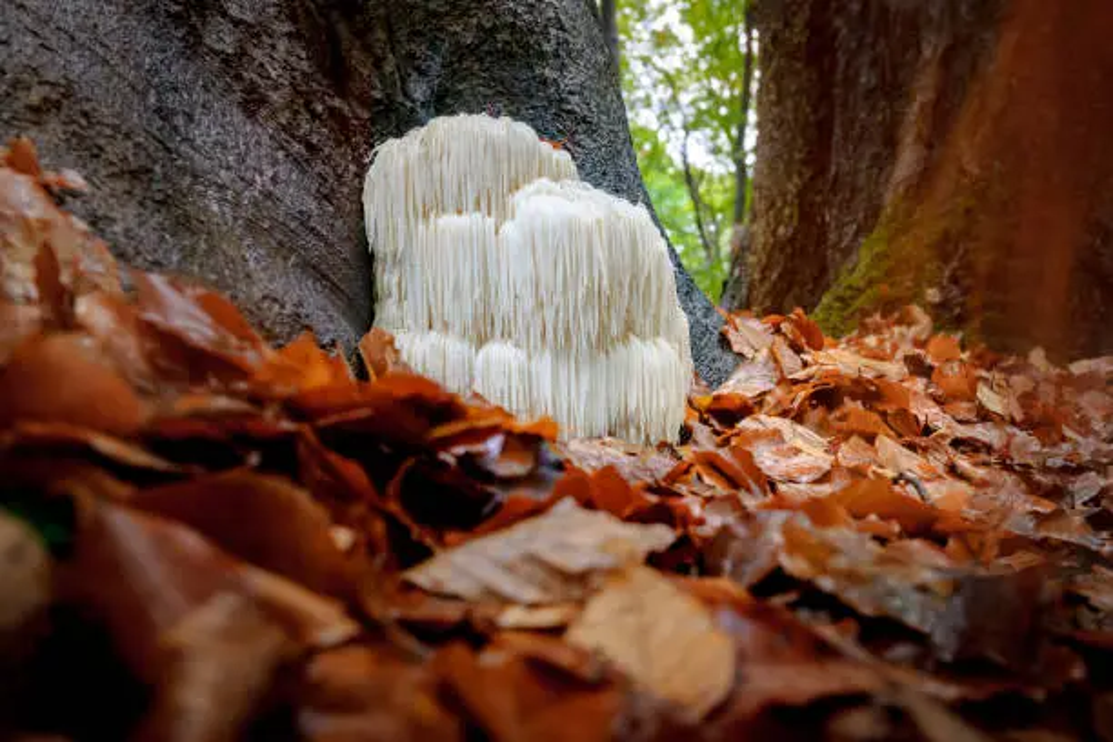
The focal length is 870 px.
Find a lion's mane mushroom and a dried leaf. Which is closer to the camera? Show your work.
Lion's mane mushroom: pixel (524, 279), depth ≈ 48.2 cm
Dried leaf: pixel (541, 557), depth ≈ 27.8 cm
Comparison: 27.8 < 48.2
Closer: dried leaf
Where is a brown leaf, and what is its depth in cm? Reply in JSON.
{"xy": [177, 586], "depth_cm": 20.5}
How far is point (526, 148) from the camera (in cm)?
52.5
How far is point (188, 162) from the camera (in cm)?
45.1
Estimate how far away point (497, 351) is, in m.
0.49
